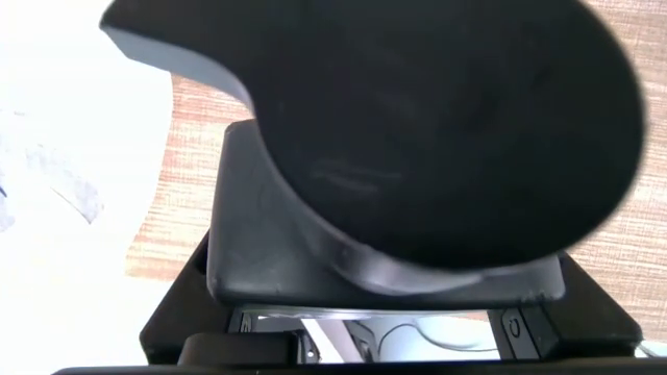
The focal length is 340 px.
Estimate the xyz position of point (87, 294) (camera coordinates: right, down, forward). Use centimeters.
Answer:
(-20.6, 9.1, 28.4)

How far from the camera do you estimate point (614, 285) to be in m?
0.285

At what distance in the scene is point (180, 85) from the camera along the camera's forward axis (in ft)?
0.832

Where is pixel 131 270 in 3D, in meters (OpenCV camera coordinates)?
(-0.162, 0.068, 0.276)

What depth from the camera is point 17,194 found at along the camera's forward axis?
0.270 m

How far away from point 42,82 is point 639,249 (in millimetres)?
495

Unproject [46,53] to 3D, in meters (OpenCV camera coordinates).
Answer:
(-0.212, -0.099, 0.252)

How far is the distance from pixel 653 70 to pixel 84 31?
43.4 centimetres

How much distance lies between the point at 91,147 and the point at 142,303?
132 mm

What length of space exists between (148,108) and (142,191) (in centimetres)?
6.4

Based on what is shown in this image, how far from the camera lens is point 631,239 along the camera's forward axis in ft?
0.924

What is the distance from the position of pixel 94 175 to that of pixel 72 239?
5.7 cm

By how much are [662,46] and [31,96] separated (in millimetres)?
484

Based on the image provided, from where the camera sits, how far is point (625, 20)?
0.255 meters

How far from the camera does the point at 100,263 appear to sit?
278 mm

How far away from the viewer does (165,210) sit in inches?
10.54

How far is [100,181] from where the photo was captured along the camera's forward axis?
0.268 metres

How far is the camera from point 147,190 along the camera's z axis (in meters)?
0.267
